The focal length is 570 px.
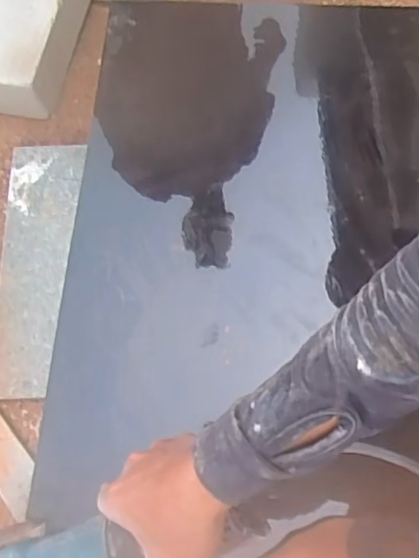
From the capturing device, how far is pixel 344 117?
2.002ft

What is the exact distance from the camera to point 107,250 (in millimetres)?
566

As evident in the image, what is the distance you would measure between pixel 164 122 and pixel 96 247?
163mm

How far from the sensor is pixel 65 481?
0.490m

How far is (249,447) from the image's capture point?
0.325 meters

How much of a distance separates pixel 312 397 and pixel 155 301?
0.833 ft

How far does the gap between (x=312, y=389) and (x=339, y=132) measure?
36.7 centimetres

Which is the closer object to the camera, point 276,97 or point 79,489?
point 79,489

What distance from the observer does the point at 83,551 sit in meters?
0.408

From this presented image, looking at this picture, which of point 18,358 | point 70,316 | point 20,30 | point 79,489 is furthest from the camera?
point 20,30

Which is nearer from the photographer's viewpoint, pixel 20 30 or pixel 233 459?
pixel 233 459

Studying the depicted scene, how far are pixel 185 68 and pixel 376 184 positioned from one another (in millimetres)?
247

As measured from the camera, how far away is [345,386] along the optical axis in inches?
12.13

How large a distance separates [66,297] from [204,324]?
140 millimetres

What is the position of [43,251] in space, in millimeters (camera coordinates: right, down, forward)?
(-189, -32, 641)

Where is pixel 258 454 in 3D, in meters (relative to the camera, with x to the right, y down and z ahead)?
(0.027, 0.098, 0.325)

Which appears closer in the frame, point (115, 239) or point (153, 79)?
point (115, 239)

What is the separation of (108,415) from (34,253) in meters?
0.227

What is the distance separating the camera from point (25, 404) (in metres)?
0.606

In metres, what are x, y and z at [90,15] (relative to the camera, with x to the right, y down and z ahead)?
(-0.169, -0.374, 0.777)

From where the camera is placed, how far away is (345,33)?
63.0cm

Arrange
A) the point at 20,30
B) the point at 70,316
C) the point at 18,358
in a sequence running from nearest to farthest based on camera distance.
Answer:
1. the point at 70,316
2. the point at 18,358
3. the point at 20,30

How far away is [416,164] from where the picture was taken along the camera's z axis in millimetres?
582
